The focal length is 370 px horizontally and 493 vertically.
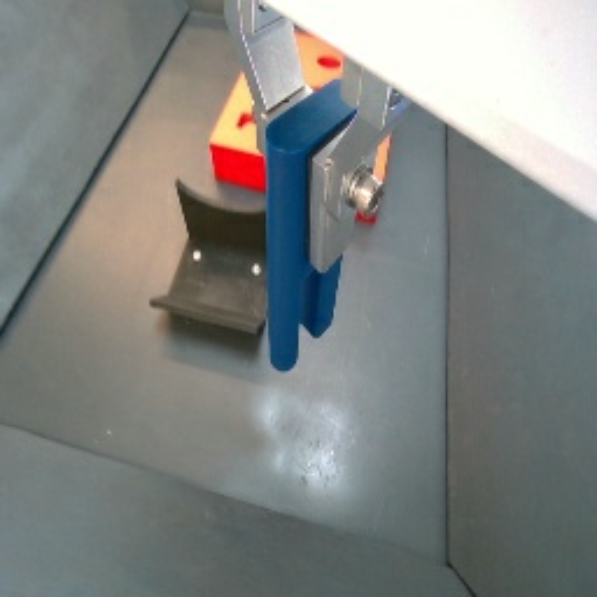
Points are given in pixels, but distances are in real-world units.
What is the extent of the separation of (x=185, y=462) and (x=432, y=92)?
1.140 ft

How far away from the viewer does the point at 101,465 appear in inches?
13.27

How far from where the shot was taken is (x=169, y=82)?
613 millimetres

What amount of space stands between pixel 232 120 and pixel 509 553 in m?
0.47

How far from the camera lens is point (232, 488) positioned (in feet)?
1.14

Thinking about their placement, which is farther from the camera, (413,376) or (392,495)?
(413,376)

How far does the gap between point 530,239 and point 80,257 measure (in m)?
0.53

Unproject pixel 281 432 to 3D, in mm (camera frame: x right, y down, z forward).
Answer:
(-11, 102, 370)

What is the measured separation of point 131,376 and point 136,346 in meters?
0.03

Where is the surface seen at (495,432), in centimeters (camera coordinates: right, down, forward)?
(18.4, 9.1, 32.6)

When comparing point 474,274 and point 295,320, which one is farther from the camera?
point 474,274

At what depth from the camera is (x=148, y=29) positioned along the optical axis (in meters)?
0.63

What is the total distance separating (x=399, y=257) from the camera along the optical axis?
0.46 meters

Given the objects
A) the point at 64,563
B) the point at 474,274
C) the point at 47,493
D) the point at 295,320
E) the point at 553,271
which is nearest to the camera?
the point at 295,320

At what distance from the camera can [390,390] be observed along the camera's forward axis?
1.275 ft

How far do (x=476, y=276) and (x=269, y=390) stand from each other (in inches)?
9.95

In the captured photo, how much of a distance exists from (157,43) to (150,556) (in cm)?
62.5

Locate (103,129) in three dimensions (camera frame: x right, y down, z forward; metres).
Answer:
(-0.281, -0.189, 0.539)

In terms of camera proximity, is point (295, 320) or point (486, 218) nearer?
point (295, 320)

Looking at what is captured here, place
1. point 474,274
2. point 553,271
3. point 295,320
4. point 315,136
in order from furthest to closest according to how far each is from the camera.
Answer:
point 474,274
point 553,271
point 295,320
point 315,136

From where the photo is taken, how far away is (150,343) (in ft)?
1.34

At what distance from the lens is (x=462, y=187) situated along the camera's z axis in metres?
0.48

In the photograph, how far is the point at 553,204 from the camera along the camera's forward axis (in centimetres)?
37.1
